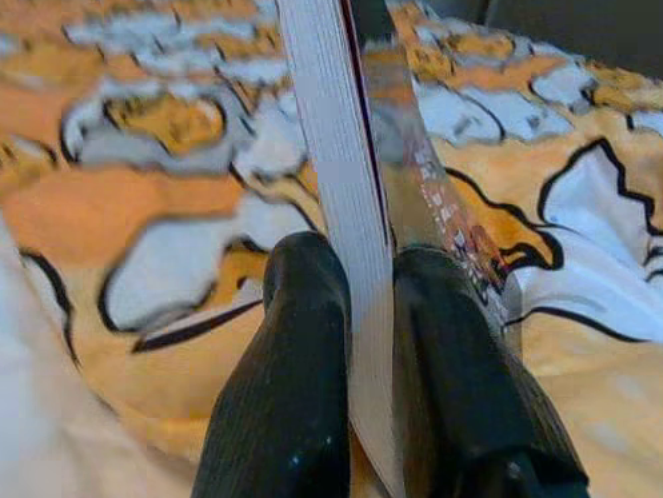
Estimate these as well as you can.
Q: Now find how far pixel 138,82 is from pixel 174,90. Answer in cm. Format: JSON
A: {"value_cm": 4.1}
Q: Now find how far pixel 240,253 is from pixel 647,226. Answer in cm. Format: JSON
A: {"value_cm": 25.8}
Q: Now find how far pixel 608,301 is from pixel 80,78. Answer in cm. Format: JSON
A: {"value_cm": 49.7}
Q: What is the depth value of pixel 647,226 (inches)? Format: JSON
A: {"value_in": 13.8}
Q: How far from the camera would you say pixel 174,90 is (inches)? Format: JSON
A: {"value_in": 20.4}
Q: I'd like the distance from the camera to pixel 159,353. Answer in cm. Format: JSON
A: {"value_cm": 24.9}
